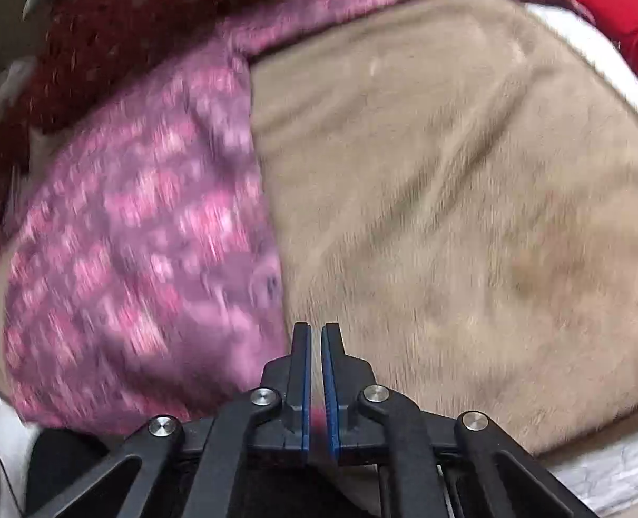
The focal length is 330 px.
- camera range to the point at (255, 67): 293mm
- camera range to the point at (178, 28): 460mm
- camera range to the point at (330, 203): 195mm
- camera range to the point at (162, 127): 254mm
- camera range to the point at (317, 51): 260mm
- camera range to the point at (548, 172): 144mm
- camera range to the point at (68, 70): 480mm
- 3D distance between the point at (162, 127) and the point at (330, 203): 183mm
